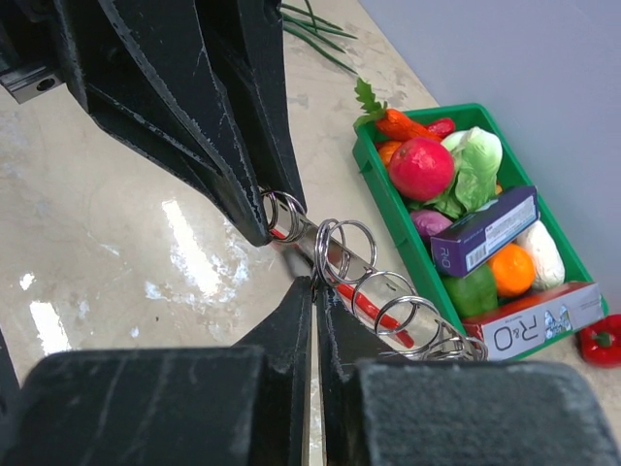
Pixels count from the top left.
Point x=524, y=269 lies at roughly 50.6 centimetres from the camera.
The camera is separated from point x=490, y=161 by 51.9 centimetres.
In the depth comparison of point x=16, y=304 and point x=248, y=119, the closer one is point x=248, y=119.
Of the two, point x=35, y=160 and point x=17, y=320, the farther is point x=35, y=160.
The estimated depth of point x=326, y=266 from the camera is 13.6 centimetres.
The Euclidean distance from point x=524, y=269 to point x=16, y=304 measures 59.9 centimetres.
